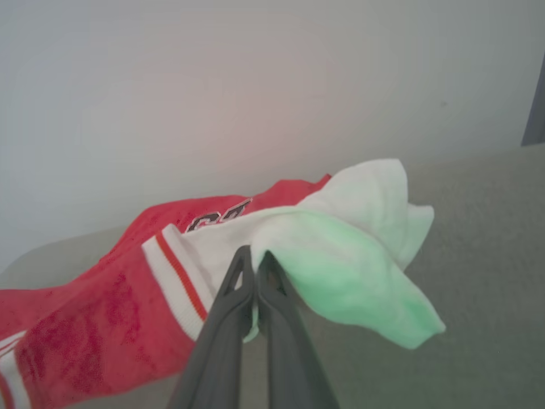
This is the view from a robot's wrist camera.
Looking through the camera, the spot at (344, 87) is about 36.4 cm away.
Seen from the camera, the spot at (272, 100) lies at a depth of 38.4 cm.
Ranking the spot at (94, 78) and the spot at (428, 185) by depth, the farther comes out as the spot at (94, 78).
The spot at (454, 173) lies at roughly 25.6 cm from the camera.
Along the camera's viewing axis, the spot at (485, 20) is 29.4 cm out.
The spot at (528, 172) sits 23.1 cm from the camera.
